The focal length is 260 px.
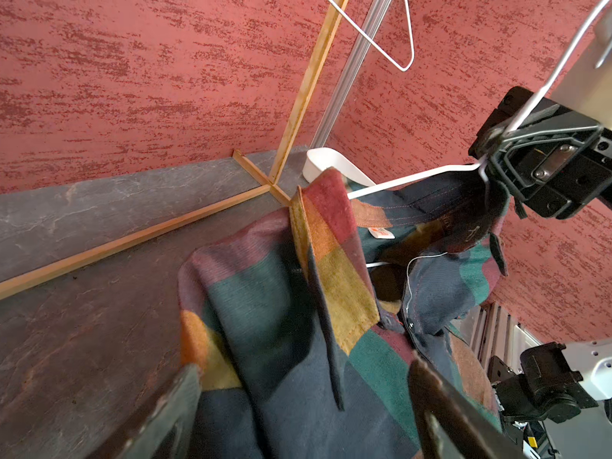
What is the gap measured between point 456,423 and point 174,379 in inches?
3.24

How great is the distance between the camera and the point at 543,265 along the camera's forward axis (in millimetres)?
659

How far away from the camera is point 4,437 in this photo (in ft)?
0.767

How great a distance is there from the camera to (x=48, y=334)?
0.962ft

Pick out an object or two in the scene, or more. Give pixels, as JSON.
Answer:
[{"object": "white hanger", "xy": [409, 182]}]

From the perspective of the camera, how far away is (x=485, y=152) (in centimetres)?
18.6

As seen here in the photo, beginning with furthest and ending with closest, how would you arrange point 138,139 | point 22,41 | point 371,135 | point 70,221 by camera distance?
1. point 371,135
2. point 138,139
3. point 70,221
4. point 22,41

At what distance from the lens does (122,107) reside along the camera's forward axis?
42.7cm

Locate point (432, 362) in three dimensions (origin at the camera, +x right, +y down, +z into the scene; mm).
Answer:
(101, 100, 208)

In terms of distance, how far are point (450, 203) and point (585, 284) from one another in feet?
2.214

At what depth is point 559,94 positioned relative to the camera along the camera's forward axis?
209 mm

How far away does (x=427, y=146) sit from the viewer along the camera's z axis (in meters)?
0.744

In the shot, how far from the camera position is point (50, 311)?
30.8cm

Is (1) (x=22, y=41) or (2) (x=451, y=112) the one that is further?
(2) (x=451, y=112)

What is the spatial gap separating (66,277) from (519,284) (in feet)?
3.183

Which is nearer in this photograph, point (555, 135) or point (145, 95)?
point (555, 135)

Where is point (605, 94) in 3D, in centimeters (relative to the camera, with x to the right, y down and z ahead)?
(21.0, -8.9, 18.2)

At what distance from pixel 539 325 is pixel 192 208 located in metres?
0.922
